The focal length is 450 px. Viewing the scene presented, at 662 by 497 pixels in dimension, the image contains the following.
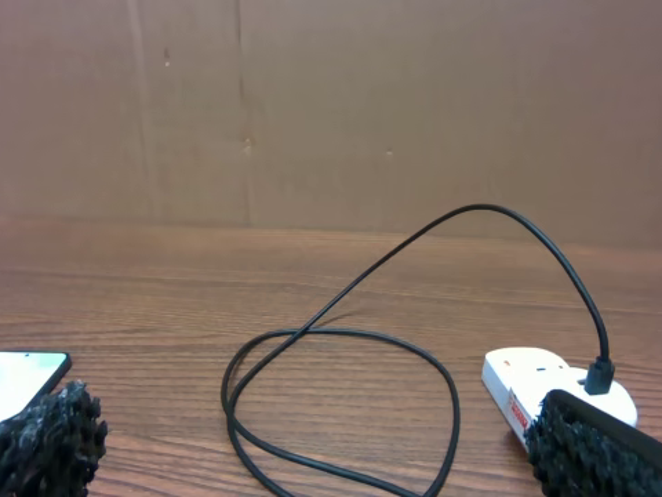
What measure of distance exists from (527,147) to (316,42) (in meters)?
0.294

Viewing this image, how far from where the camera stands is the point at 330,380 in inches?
14.31

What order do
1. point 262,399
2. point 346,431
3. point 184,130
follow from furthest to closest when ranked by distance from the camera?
point 184,130 → point 262,399 → point 346,431

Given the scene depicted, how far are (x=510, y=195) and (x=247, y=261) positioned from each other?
0.354 meters

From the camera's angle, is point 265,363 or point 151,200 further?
point 151,200

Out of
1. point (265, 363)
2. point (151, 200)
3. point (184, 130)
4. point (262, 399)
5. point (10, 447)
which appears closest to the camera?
point (10, 447)

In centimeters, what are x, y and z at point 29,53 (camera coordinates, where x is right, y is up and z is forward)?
(-40.0, 25.9, 57.9)

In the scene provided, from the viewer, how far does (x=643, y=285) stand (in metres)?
0.505

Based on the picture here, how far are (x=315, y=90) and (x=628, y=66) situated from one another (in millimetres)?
368

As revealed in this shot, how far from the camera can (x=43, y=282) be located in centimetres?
49.8

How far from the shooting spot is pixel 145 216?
0.661 meters

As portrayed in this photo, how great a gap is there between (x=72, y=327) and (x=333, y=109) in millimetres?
388

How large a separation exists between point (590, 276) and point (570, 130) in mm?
181

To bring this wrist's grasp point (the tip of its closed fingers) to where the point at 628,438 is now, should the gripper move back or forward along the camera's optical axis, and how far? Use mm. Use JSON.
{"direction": "back", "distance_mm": 24}

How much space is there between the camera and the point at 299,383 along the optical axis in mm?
360

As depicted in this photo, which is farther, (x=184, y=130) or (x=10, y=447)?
(x=184, y=130)

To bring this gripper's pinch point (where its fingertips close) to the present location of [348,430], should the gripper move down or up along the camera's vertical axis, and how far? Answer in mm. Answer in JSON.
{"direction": "down", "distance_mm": 95}

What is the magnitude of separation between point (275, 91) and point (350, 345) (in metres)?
0.345

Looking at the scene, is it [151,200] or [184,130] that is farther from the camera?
[151,200]

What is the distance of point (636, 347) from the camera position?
405 millimetres

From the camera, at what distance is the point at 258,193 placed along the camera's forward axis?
0.631 metres

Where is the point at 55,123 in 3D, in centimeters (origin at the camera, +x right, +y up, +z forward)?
(-38.7, 17.6, 61.6)

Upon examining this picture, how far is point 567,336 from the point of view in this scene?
41.8 centimetres

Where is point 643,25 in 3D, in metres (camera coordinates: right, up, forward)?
(0.349, 0.249, 0.500)

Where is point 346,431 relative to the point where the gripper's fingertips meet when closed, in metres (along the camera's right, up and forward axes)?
(0.013, -0.095, 0.223)

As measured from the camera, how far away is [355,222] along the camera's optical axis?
63.4 cm

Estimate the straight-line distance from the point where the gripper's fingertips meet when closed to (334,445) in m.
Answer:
0.234
